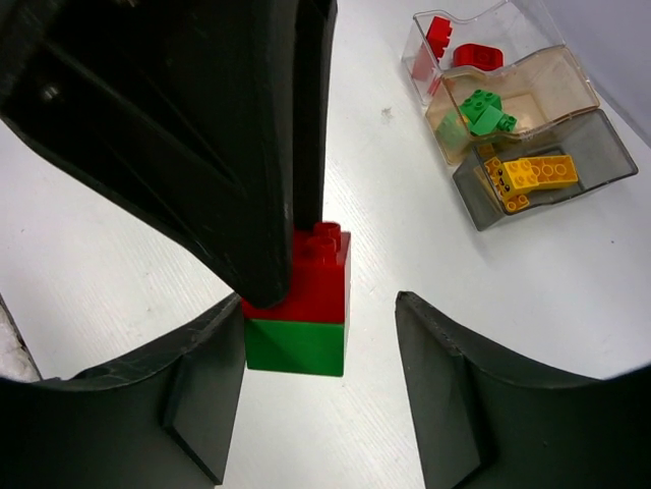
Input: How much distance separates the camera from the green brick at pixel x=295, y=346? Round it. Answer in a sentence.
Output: The camera is 13 cm from the green brick at pixel x=295, y=346.
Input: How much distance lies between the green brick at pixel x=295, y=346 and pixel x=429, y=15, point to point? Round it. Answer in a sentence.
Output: It's about 44 cm.
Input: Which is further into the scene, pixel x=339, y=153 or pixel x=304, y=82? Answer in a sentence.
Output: Pixel x=339, y=153, it's more distant.
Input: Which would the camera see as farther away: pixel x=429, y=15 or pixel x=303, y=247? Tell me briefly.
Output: Pixel x=429, y=15.
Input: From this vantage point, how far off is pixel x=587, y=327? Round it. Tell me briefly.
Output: 41 cm or so.
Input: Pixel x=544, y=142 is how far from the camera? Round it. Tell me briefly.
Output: Maybe 45 cm.
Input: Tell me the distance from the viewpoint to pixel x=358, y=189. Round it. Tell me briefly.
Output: Somewhere near 44 cm.
